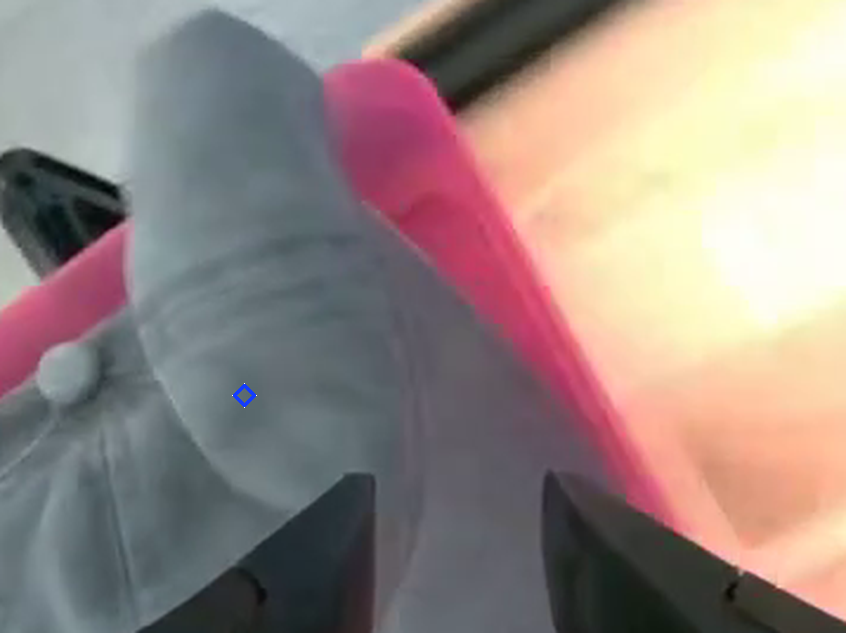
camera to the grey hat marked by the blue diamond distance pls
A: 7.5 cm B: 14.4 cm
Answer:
B: 14.4 cm
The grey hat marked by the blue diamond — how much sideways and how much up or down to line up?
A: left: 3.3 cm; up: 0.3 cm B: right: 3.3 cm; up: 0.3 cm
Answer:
A: left: 3.3 cm; up: 0.3 cm
